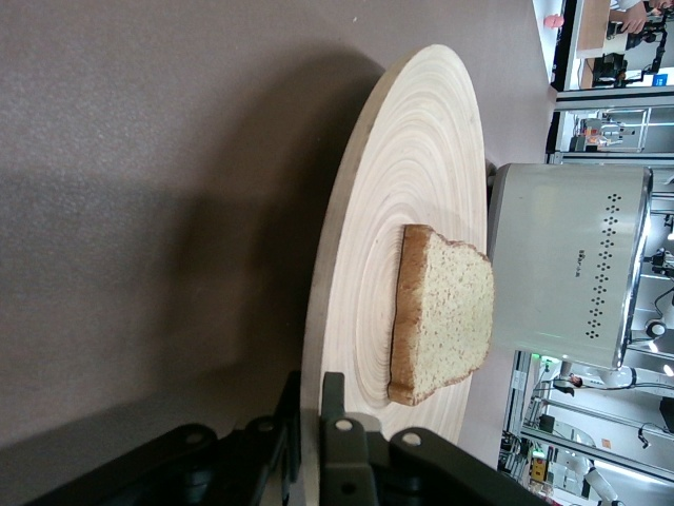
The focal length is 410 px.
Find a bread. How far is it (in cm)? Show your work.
Position in the image: (447, 310)
Endpoints: (435, 391), (451, 241)
Size in the image = √((451 − 435)² + (391 − 241)²) = 151 px
Physical size ≈ 10.2 cm
Depth = focal length × physical size ÷ size in the image = 410 × 10.2 ÷ 151 = 27.7 cm
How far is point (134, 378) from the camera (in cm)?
13.0
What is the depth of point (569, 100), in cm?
102.8
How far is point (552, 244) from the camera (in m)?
0.48
